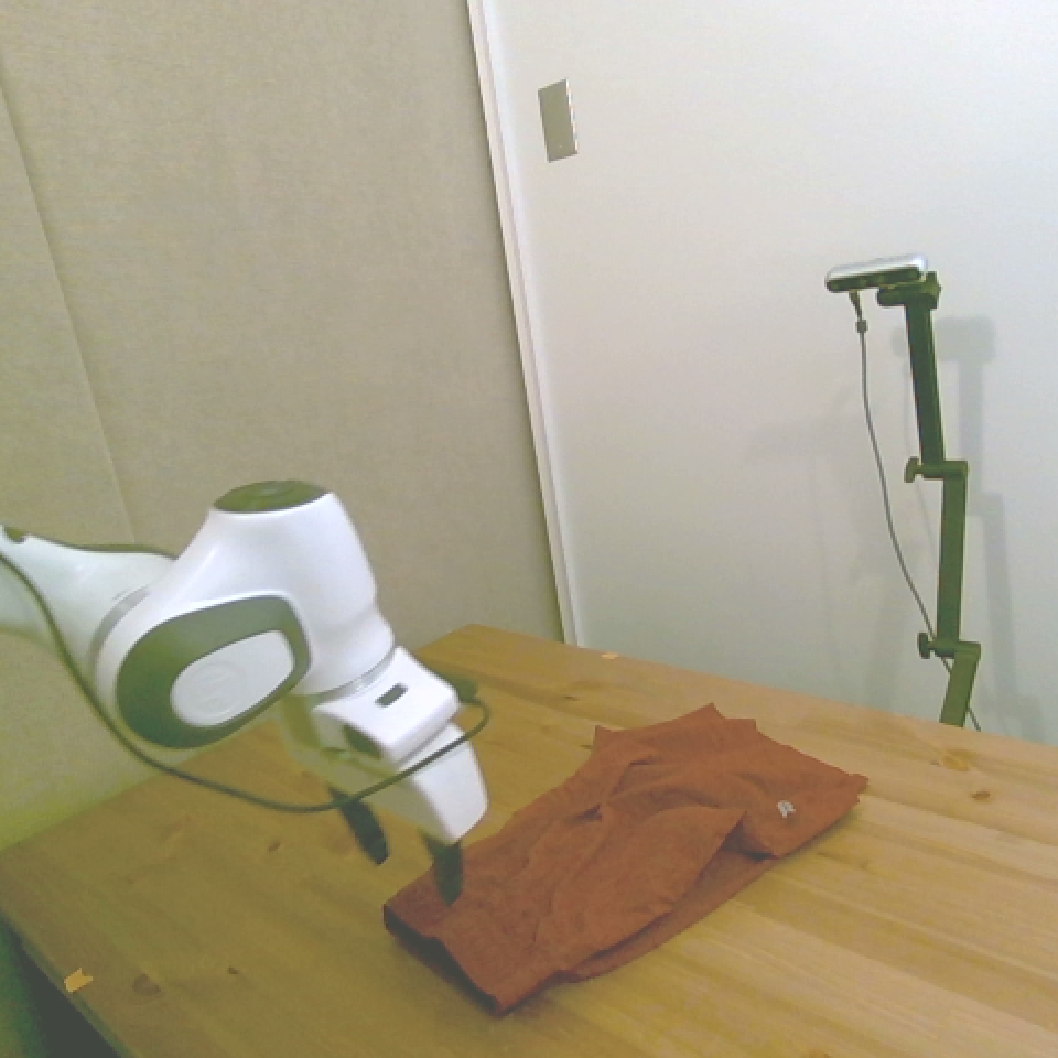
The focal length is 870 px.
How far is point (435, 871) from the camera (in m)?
0.66
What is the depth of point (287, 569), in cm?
53.7
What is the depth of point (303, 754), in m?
0.69
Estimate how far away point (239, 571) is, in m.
0.52
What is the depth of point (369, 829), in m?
0.71
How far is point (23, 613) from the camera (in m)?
0.54
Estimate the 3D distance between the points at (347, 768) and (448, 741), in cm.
10.9
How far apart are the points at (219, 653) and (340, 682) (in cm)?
9.6
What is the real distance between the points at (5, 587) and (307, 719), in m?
0.20
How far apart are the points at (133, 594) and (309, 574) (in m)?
0.10
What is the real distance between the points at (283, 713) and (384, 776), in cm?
11.3
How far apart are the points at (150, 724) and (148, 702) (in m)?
0.01
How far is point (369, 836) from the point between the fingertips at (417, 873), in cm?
5.0
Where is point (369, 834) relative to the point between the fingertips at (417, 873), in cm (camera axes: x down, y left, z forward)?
-3.0, 4.1, 0.6
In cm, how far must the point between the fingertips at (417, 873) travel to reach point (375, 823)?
5.4
